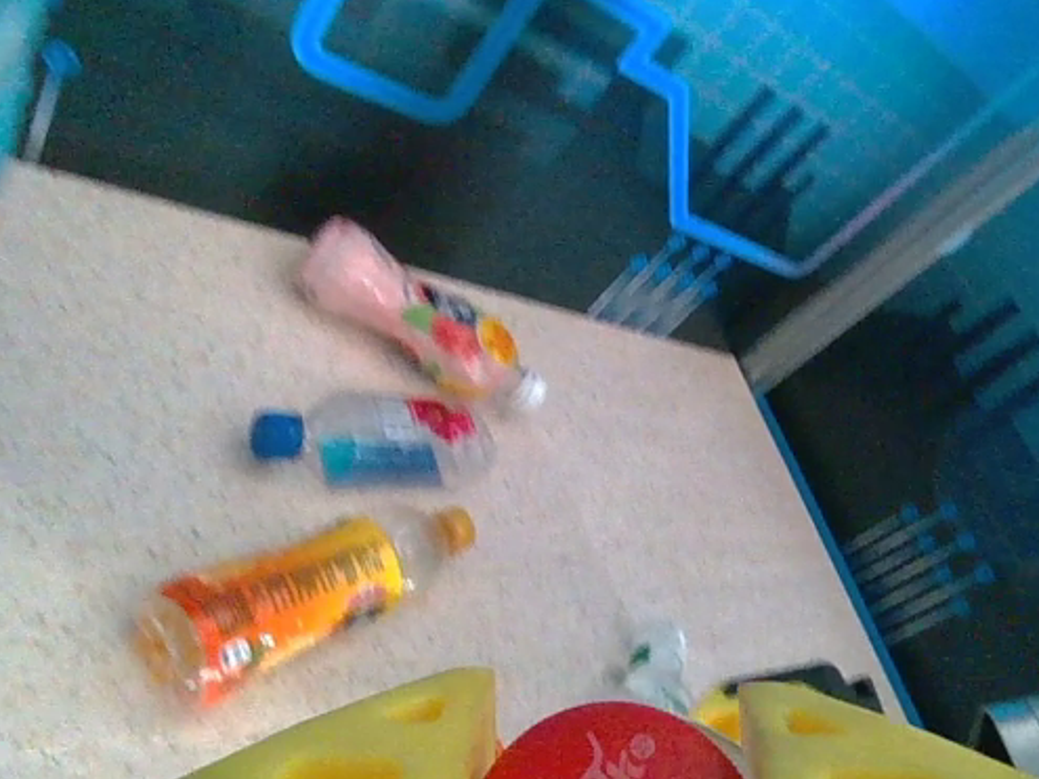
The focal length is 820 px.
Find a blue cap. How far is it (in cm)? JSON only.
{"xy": [276, 431], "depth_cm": 48.8}
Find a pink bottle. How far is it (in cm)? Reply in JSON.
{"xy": [355, 280], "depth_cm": 59.4}
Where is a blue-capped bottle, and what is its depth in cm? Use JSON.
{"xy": [364, 437], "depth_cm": 51.5}
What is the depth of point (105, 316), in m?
0.504
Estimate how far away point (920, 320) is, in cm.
91.7
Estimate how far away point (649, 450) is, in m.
0.804
